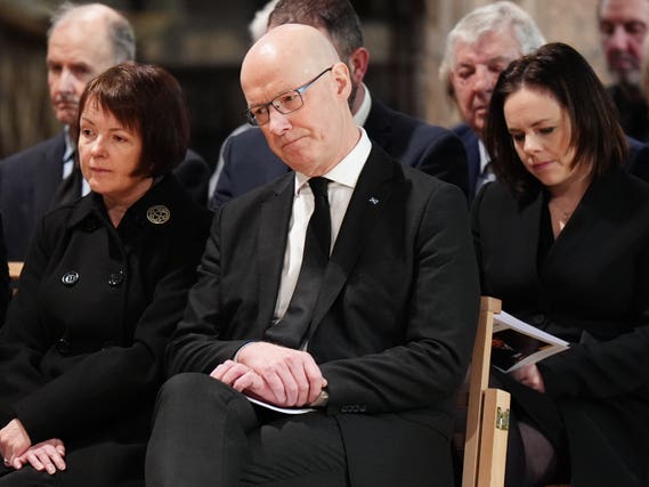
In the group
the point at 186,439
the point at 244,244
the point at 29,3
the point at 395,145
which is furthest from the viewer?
the point at 29,3

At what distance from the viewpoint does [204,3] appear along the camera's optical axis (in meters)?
22.3

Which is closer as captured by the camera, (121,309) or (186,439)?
(186,439)

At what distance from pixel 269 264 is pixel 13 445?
3.00ft

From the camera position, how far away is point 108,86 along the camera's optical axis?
7.86 m

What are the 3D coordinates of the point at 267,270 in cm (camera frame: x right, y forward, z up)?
(-16, 731, -8)

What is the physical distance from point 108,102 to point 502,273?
135 centimetres

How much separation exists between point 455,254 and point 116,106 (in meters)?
1.36

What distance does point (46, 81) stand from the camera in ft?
71.3

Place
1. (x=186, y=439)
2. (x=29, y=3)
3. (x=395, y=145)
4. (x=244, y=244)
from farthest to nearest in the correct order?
1. (x=29, y=3)
2. (x=395, y=145)
3. (x=244, y=244)
4. (x=186, y=439)

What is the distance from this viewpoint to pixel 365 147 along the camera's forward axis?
24.6 ft

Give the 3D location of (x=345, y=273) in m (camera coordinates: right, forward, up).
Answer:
(0.06, 7.08, -0.08)

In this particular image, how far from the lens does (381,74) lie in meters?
19.1

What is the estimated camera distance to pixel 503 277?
8.06 m

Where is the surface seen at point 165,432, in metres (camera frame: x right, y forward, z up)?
(-0.39, 6.30, -0.47)

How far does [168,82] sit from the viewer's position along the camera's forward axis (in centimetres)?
807

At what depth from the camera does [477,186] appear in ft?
33.6

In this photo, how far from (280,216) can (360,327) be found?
1.94 feet

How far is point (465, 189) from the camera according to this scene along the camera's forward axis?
9.50 m

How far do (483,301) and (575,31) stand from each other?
683cm

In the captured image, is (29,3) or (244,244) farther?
(29,3)

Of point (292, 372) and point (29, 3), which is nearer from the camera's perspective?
point (292, 372)

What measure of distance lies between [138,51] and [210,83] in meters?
1.09
